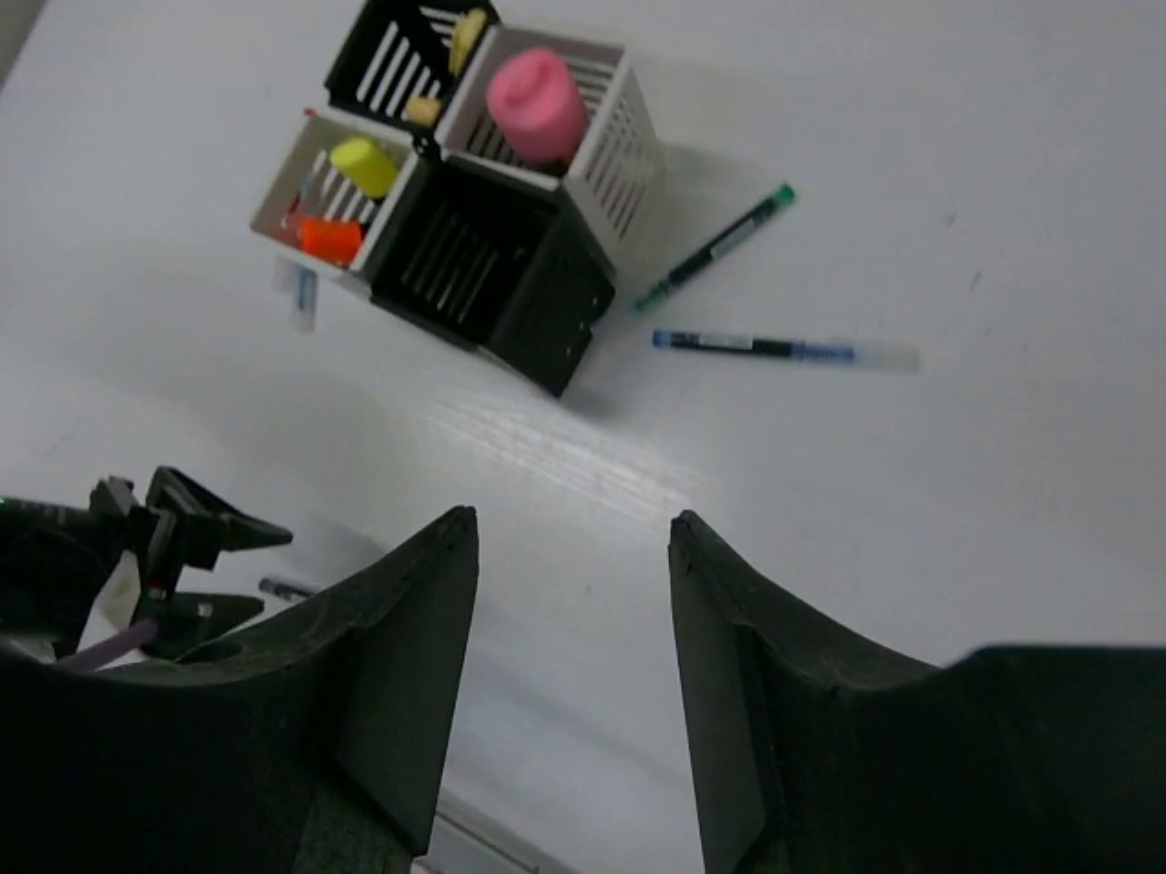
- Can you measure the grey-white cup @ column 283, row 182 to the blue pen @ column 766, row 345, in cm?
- They're about 28.3 centimetres apart.
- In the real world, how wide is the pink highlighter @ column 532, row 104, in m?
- Around 0.041 metres, I'd say.
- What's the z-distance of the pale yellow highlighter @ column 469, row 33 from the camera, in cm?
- Depth: 37.5 centimetres.
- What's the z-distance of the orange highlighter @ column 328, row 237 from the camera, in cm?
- Approximately 41.0 centimetres.
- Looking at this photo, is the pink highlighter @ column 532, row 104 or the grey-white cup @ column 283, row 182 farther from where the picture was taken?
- The grey-white cup is further away.
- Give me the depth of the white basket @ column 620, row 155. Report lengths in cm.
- It's 37.7 centimetres away.
